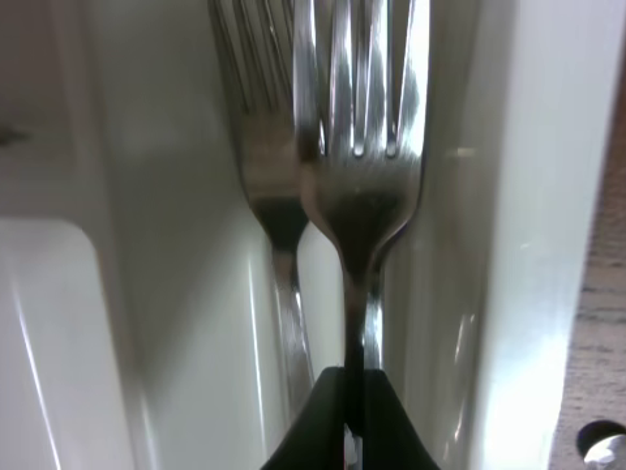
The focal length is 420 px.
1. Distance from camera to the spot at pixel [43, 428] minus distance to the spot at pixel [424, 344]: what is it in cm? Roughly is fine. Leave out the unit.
3
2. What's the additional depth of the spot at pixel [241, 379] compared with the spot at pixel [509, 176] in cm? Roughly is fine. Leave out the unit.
8
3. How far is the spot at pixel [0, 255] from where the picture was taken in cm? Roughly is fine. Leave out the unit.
15
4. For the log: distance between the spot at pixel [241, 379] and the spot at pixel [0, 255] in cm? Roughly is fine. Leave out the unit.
9
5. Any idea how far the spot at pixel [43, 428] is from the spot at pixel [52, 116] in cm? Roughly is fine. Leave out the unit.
11
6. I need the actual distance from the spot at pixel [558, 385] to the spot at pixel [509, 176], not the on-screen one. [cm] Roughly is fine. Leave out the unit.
4
